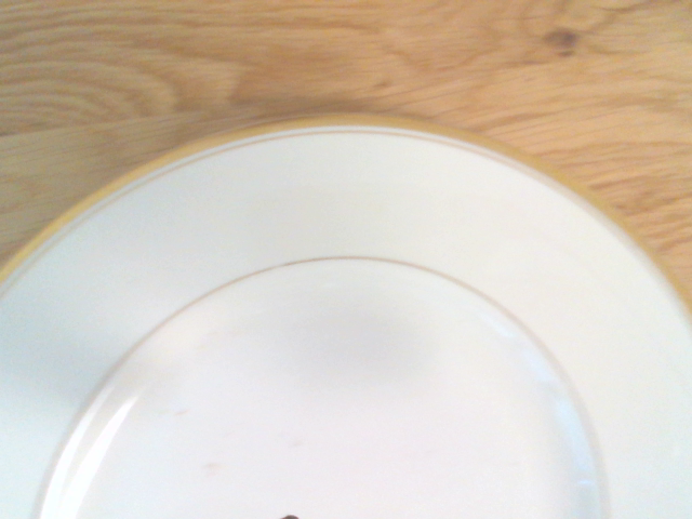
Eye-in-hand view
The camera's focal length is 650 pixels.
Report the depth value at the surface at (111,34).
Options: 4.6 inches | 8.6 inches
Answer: 8.6 inches
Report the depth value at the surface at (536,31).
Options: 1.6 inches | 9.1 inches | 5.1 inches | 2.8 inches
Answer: 9.1 inches
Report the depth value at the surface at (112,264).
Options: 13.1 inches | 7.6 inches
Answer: 7.6 inches
